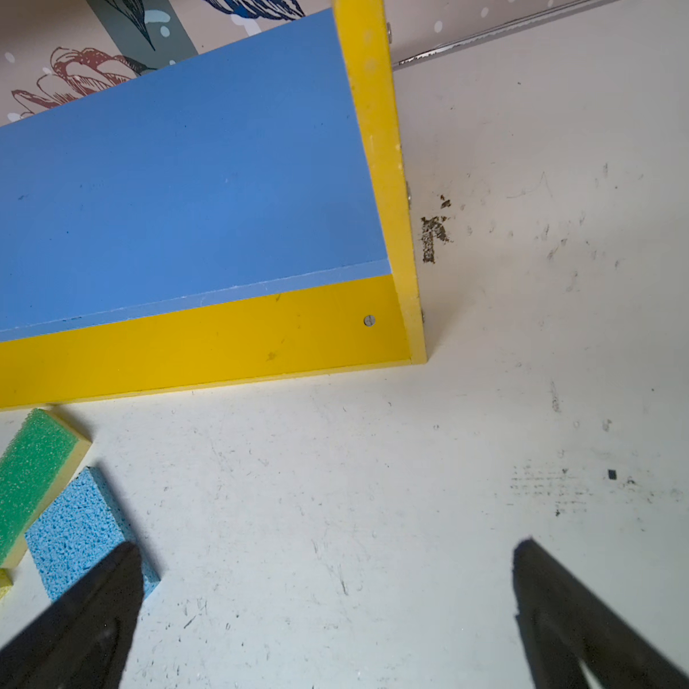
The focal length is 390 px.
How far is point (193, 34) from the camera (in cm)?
44.7
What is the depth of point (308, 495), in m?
0.30
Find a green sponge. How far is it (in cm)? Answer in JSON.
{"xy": [48, 448], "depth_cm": 35.7}
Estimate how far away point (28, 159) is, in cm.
31.0
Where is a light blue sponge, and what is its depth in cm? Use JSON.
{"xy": [82, 527], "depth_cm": 32.4}
